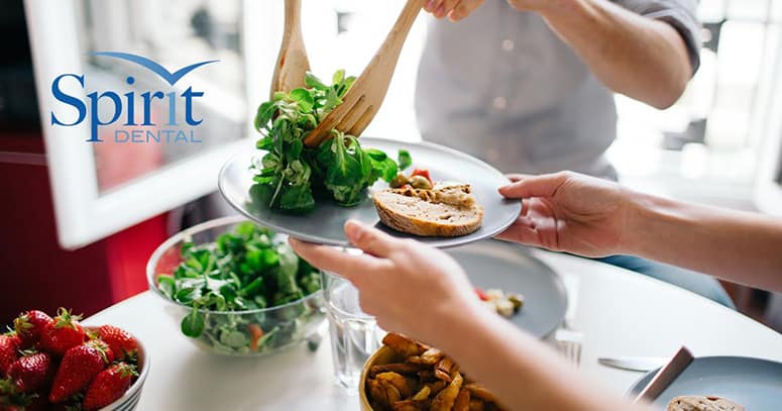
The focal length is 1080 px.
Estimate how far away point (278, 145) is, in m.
0.949
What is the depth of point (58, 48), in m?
1.313
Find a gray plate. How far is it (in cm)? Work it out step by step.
Position in the image: (366, 213)
Opposite edges: (230, 201), (518, 201)
Apparent span = 518 - 230 = 288 px
Physical span ≈ 26.0 cm
Distance = focal length · physical span / apparent span = 1080 · 26.0 / 288 = 97.5 cm
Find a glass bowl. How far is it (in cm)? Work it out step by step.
Position in the image: (235, 323)
Opposite edges: (152, 252), (298, 343)
Apparent span = √((298 - 152)² + (343 - 252)²) = 172 px
Physical span ≈ 16.0 cm
Distance = focal length · physical span / apparent span = 1080 · 16.0 / 172 = 100.5 cm
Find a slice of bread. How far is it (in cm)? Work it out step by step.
Position in the image: (430, 210)
Opposite edges: (374, 206), (482, 213)
Apparent span = √((482 - 374)² + (213 - 206)²) = 108 px
Physical span ≈ 9.5 cm
Distance = focal length · physical span / apparent span = 1080 · 9.5 / 108 = 95.0 cm
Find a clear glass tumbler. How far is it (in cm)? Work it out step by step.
Position in the image: (348, 331)
Opposite edges: (339, 277), (357, 392)
Apparent span = √((357 - 339)² + (392 - 277)²) = 116 px
Physical span ≈ 10.7 cm
Distance = focal length · physical span / apparent span = 1080 · 10.7 / 116 = 99.6 cm
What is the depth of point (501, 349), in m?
0.760
